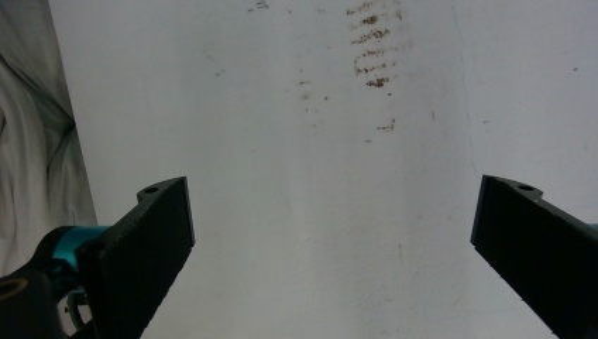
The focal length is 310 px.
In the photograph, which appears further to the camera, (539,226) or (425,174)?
(425,174)

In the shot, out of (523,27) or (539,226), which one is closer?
(539,226)

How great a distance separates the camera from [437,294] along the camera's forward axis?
0.23 m

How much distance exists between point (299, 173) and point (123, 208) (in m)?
0.14

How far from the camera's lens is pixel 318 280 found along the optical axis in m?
0.24

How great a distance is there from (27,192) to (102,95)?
0.21 meters

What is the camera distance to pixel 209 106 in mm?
232

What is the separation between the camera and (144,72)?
0.765ft

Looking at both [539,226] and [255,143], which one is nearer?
[539,226]

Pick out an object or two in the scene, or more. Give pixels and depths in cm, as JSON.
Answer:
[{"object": "bare white tabletop", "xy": [318, 175], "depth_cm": 23.2}]

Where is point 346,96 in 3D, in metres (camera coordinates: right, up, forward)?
(0.035, 0.053, 0.226)

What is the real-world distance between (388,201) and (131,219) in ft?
0.63

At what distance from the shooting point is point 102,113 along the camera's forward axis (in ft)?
0.78

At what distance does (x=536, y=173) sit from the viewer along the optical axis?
0.734 feet

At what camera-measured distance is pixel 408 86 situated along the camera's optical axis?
22.4 cm

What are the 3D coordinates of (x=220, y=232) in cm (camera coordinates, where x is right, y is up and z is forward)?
(-6.1, -4.9, 23.9)

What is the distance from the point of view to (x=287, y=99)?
22.9 cm

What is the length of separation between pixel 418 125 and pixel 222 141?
147 millimetres
